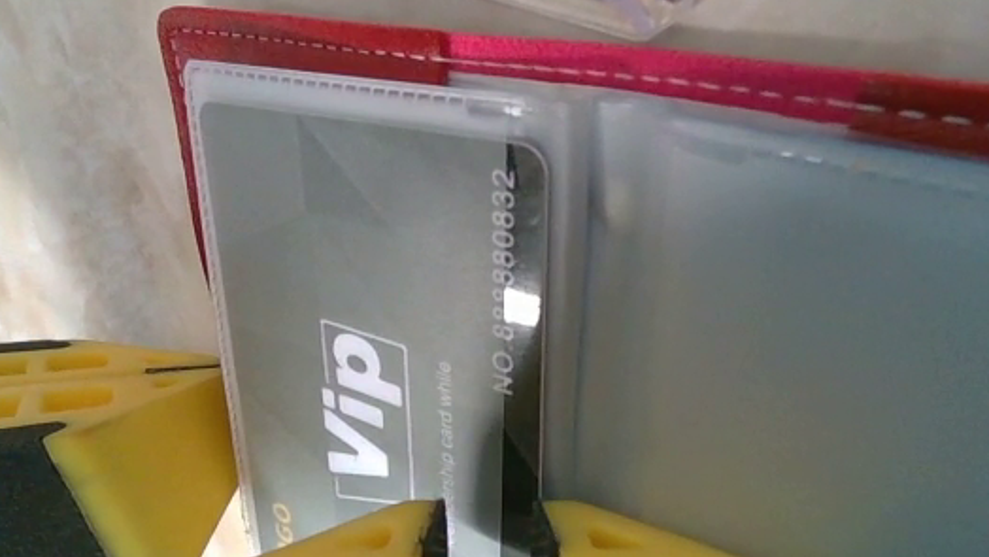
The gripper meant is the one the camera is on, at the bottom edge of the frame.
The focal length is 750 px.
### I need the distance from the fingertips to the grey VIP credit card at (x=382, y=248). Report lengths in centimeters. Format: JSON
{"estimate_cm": 3.9}

